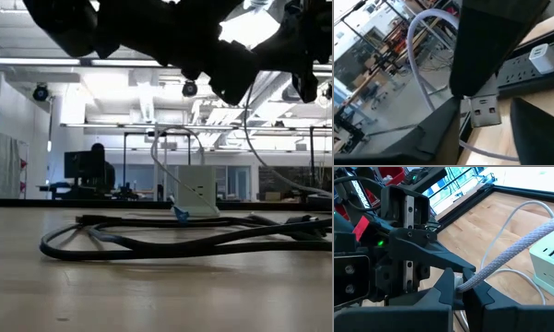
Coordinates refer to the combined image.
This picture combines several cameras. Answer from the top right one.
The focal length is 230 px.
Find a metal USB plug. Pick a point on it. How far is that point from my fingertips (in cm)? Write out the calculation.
Where the fingertips would meet: at (487, 105), depth: about 11.0 cm
Metal USB plug: at (484, 110), depth: about 10.2 cm
Ahead = object depth - fingertip depth = 10.2 - 11.0 = -0.8 cm
Right of the fingertips: about -0.2 cm
Down from the fingertips: about 0.1 cm
Distance = sqrt(ahead^2 + right^2 + down^2) = sqrt((-0.8)^2 + (-0.2)^2 + 0.1^2) = 0.8 cm
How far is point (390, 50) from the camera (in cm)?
361.8
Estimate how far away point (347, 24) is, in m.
4.165
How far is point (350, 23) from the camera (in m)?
4.212
